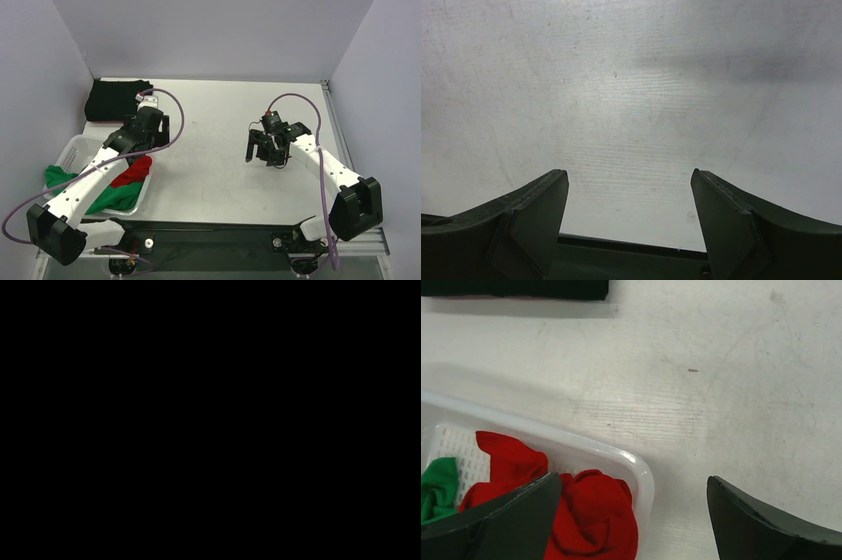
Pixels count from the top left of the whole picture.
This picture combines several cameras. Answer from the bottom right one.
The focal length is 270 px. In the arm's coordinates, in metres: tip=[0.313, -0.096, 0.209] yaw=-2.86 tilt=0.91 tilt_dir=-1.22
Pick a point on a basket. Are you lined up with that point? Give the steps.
Basket: pixel (642, 471)
Where the gripper would land if lowered vertically: (647, 471)
Offset right in the picture ~ -0.005 m
Offset up in the picture ~ 0.000 m
Picture right, in the arm's axes = (cos(yaw), sin(yaw)) = (cos(-2.86), sin(-2.86)) = (-0.961, -0.278)
Picture up, in the arm's axes = (-sin(yaw), cos(yaw)) = (0.278, -0.961)
Move = offset right * picture right + offset up * picture up = -0.005 * (-0.961, -0.278) + 0.000 * (0.278, -0.961) = (0.005, 0.001) m
Goal = tip + move = (0.313, -0.096) + (0.005, 0.001) = (0.318, -0.095) m
Distance to move = sqrt(0.005**2 + 0.001**2) = 0.005 m
Lined up (within 0.02 m)? 0.005 < 0.02, so yes
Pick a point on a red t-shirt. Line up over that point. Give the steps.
Red t-shirt: pixel (591, 533)
Where the gripper would land if lowered vertically: (647, 471)
Offset right in the picture ~ -0.039 m
Offset up in the picture ~ -0.046 m
Picture right, in the arm's axes = (cos(yaw), sin(yaw)) = (cos(-2.86), sin(-2.86)) = (-0.961, -0.278)
Picture up, in the arm's axes = (-sin(yaw), cos(yaw)) = (0.278, -0.961)
Move = offset right * picture right + offset up * picture up = -0.039 * (-0.961, -0.278) + (-0.046) * (0.278, -0.961) = (0.025, 0.055) m
Goal = tip + move = (0.313, -0.096) + (0.025, 0.055) = (0.338, -0.041) m
Distance to move = sqrt(0.025**2 + 0.055**2) = 0.060 m
Already lined up (within 0.02 m)? 0.060 >= 0.02, so no
